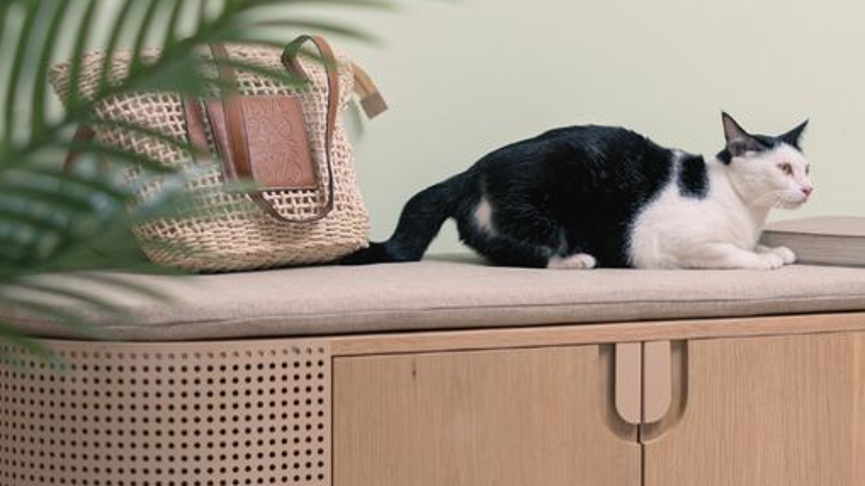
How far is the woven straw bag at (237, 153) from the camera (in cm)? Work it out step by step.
Endpoints: (94, 111), (385, 111)
Physical size ~ 32.0 cm
Apparent size = 385 - 94 = 291 px
Focal length ~ 2150 px
Depth = focal length * physical size / apparent size = 2150 * 32.0 / 291 = 236.4 cm
